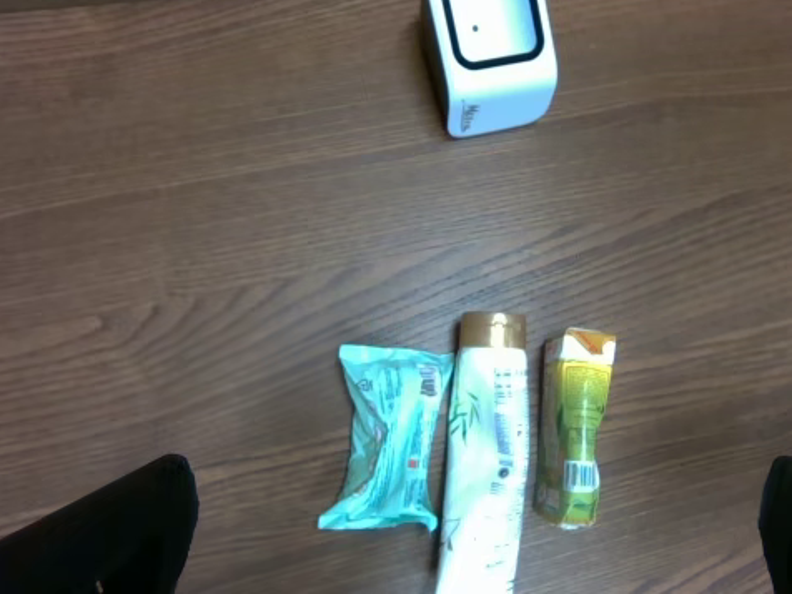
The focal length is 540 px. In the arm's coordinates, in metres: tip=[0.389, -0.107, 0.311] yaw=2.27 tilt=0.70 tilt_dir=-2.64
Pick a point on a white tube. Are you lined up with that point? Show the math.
White tube: at (488, 460)
Going straight down, the gripper lands at: (399, 435)
Gap right in the picture ≈ 0.060 m
Gap up in the picture ≈ -0.015 m
Picture right, in the arm's axes = (cos(yaw), sin(yaw)) = (cos(2.27), sin(2.27)) = (-0.644, 0.765)
Picture up, in the arm's axes = (-sin(yaw), cos(yaw)) = (-0.765, -0.644)
Move = gap right * picture right + gap up * picture up = 0.060 * (-0.644, 0.765) + (-0.015) * (-0.765, -0.644) = (-0.027, 0.056) m
Goal = tip + move = (0.389, -0.107) + (-0.027, 0.056) = (0.362, -0.051) m
Distance to move = sqrt((-0.027)^2 + 0.056^2) = 0.062 m
Lined up (within 0.02 m)? 0.062 >= 0.02, so no
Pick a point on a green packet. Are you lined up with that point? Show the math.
Green packet: at (395, 376)
Going straight down, the gripper lands at: (399, 435)
Gap right in the picture ≈ -0.004 m
Gap up in the picture ≈ 0.042 m
Picture right, in the arm's axes = (cos(yaw), sin(yaw)) = (cos(2.27), sin(2.27)) = (-0.644, 0.765)
Picture up, in the arm's axes = (-sin(yaw), cos(yaw)) = (-0.765, -0.644)
Move = gap right * picture right + gap up * picture up = -0.004 * (-0.644, 0.765) + 0.042 * (-0.765, -0.644) = (-0.030, -0.030) m
Goal = tip + move = (0.389, -0.107) + (-0.030, -0.030) = (0.359, -0.137) m
Distance to move = sqrt((-0.030)^2 + (-0.030)^2) = 0.042 m
Lined up (within 0.02 m)? 0.042 >= 0.02, so no
